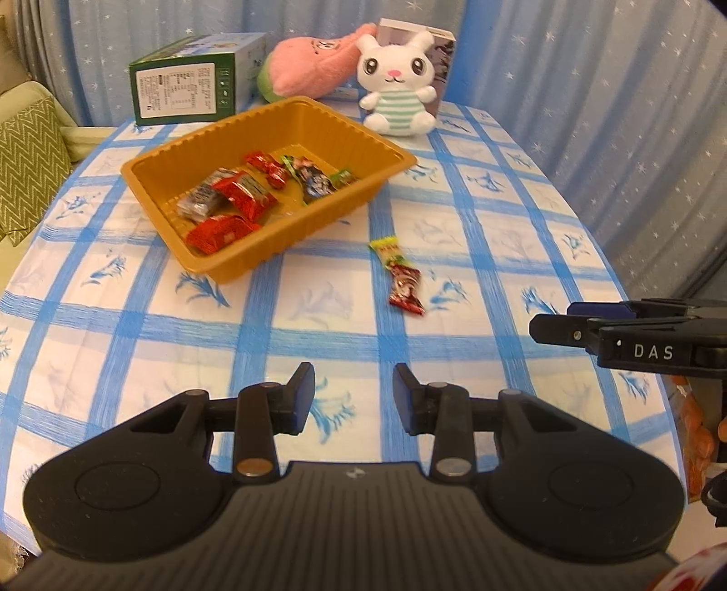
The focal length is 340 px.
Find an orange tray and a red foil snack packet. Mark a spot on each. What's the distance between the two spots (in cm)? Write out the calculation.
Orange tray: pixel (299, 126), depth ~ 43.7 cm
Red foil snack packet: pixel (248, 196), depth ~ 33.6 cm
Difference in the image plane ~ 13.6 cm
Depth difference = 43.7 - 33.6 = 10.1 cm
Distance = sqrt(difference in the image plane**2 + depth difference**2) = sqrt(13.6**2 + 10.1**2) = 16.9 cm
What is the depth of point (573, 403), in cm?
26.3
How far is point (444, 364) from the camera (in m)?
0.280
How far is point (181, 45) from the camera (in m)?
0.467
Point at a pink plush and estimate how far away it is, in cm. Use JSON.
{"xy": [309, 66], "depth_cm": 49.2}
